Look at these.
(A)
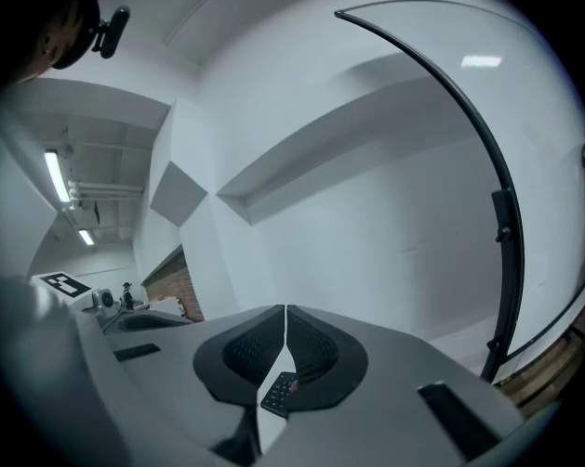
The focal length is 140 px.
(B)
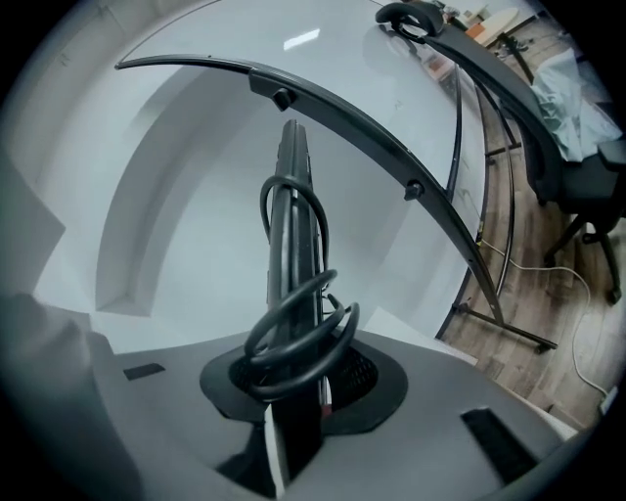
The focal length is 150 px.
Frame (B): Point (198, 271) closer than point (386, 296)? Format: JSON {"answer": true}
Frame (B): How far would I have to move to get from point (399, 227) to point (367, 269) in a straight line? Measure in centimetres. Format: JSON {"answer_cm": 19.5}
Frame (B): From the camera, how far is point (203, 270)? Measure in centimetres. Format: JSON {"answer_cm": 39.7}
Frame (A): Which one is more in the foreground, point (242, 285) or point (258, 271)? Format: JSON {"answer": "point (242, 285)"}
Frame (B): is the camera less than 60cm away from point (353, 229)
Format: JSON {"answer": true}
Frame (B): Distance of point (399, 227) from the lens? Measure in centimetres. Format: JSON {"answer_cm": 48.6}
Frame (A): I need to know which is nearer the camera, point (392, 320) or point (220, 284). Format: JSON {"answer": "point (392, 320)"}
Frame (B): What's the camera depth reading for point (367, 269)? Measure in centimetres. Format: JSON {"answer_cm": 48.8}
